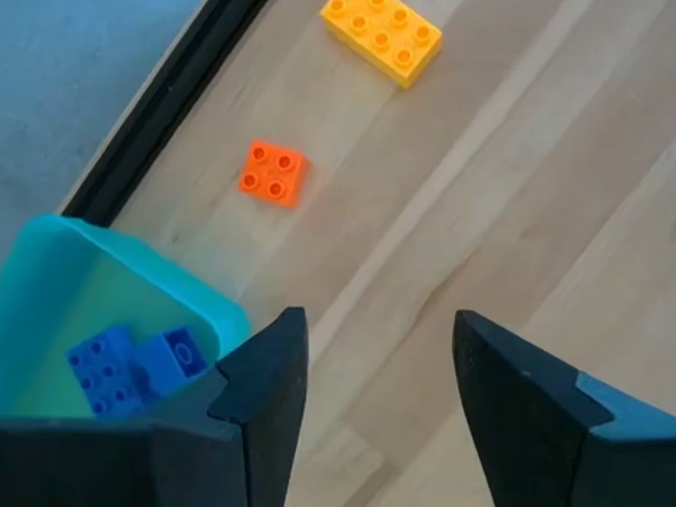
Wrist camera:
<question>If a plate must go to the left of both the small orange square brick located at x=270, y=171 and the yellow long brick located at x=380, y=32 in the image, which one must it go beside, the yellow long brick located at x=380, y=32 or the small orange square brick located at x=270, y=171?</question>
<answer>the small orange square brick</answer>
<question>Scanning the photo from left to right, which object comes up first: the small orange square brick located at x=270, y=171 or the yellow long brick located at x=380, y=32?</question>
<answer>the small orange square brick</answer>
